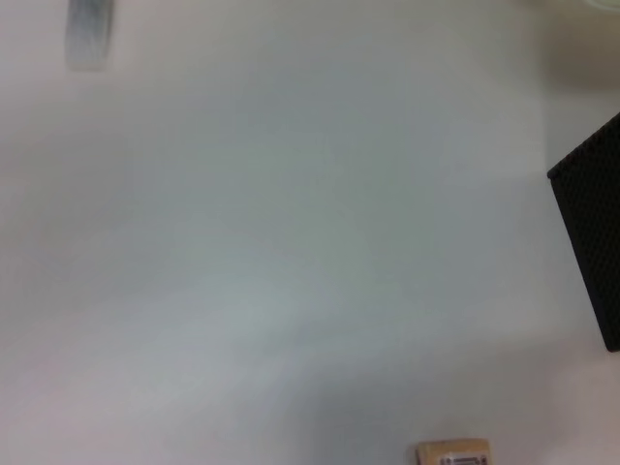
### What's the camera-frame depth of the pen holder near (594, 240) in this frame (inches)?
8.2 inches.

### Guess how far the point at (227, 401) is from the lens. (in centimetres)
19.3 centimetres.

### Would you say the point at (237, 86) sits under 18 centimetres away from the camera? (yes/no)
No.

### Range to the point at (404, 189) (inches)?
8.8 inches.

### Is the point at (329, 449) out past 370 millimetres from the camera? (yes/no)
No.

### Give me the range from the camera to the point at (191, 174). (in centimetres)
21.5 centimetres.

